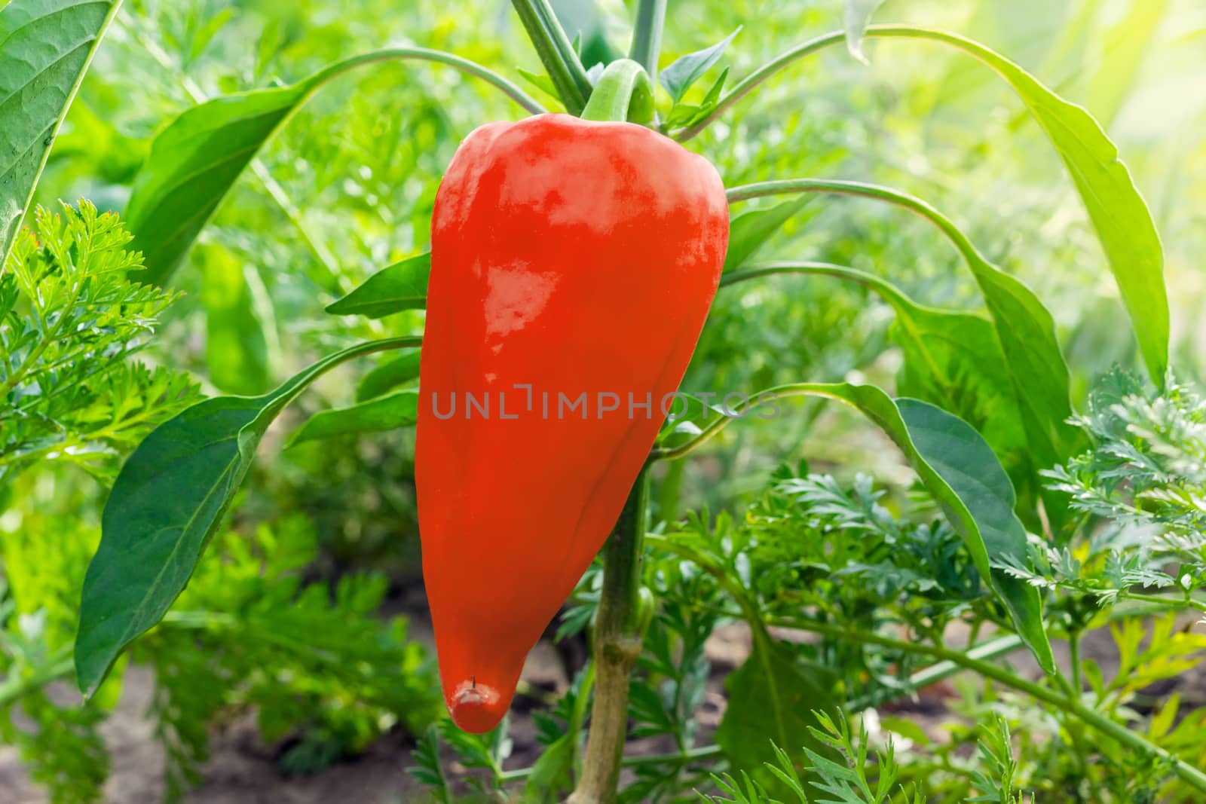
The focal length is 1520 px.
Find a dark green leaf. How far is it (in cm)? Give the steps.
Position in the image: (174, 512)
Endpoints: (78, 680), (398, 337)
Apparent span = sqrt((398 - 78)^2 + (680 - 337)^2) = 469 px
True span: about 9.4 cm
Distance from the camera = focal length * true span / apparent span = 1520 * 9.4 / 469 = 30.5 cm
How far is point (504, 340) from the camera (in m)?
0.276
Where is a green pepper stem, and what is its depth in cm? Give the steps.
Position in the image: (621, 94)
Endpoints: (583, 117), (648, 78)
Apparent span = sqrt((648 - 583)^2 + (117 - 78)^2) = 76 px
True span: about 1.5 cm
Distance from the camera = focal length * true span / apparent span = 1520 * 1.5 / 76 = 30.0 cm
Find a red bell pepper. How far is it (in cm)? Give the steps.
Position in the image: (546, 370)
Endpoints: (460, 722), (609, 124)
Apparent span = sqrt((609 - 460)^2 + (722 - 124)^2) = 616 px
True span: about 11.3 cm
Distance from the camera = focal length * true span / apparent span = 1520 * 11.3 / 616 = 27.9 cm
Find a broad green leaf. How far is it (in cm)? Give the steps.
Position in the image: (231, 148)
Endpoints: (126, 213), (451, 54)
Apparent span = sqrt((451 - 126)^2 + (213 - 54)^2) = 362 px
True span: about 8.6 cm
Distance from the camera = focal length * true span / apparent span = 1520 * 8.6 / 362 = 36.1 cm
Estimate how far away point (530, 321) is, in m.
0.274
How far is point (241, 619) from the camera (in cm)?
46.9
